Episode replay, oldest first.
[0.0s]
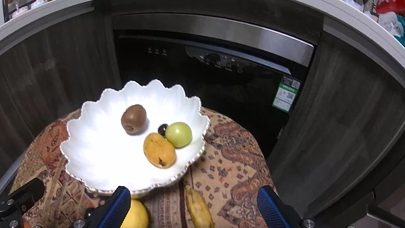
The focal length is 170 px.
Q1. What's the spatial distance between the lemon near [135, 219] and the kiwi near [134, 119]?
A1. Around 195 mm.

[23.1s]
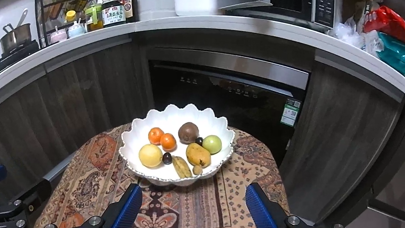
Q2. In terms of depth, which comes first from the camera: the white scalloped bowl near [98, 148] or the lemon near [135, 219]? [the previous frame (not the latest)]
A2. Closer: the lemon

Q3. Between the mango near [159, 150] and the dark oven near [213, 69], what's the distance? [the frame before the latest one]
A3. About 251 mm apart.

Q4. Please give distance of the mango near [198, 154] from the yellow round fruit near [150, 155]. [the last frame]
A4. Roughly 111 mm.

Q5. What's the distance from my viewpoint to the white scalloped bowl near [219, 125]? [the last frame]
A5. About 476 mm from the camera.

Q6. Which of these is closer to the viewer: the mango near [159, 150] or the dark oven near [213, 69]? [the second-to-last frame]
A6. The mango, I think.

